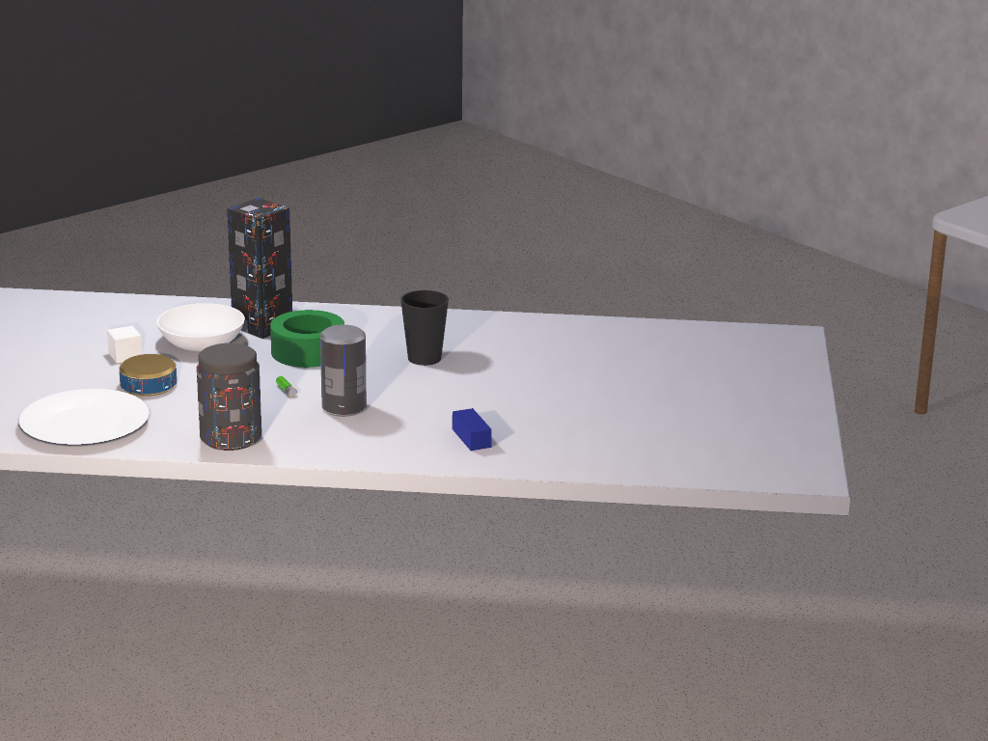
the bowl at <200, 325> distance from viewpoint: 3.25 meters
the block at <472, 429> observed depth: 2.88 meters
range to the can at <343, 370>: 2.94 meters
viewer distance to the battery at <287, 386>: 3.04 meters
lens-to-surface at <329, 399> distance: 2.97 meters
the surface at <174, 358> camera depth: 3.16 meters
